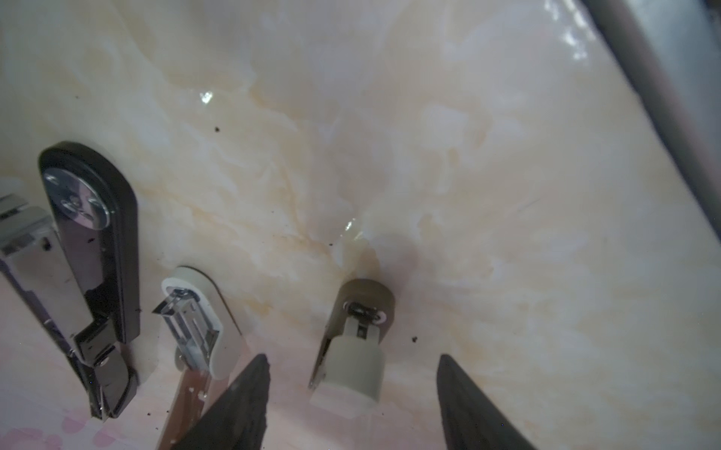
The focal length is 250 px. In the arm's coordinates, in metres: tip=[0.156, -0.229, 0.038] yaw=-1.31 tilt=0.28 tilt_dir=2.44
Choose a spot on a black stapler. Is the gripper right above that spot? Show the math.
Black stapler: pixel (68, 267)
Going straight down, the gripper lands at: (348, 370)
Gap right in the image ~ -0.132 m
Gap up in the image ~ 0.014 m
Image right, in the arm's axes = (cos(yaw), sin(yaw)) = (cos(-1.31), sin(-1.31)) = (0.258, -0.966)
Image up, in the arm's axes = (-sin(yaw), cos(yaw)) = (0.966, 0.258)
Move = gap right * image right + gap up * image up = -0.132 * (0.258, -0.966) + 0.014 * (0.966, 0.258) = (-0.021, 0.131) m
Target = tip + move = (0.156, -0.229) + (-0.021, 0.131) = (0.135, -0.098) m
Length of the move = sqrt((-0.021)**2 + 0.131**2) = 0.133 m
Lined up (within 0.02 m)? 0.133 >= 0.02, so no
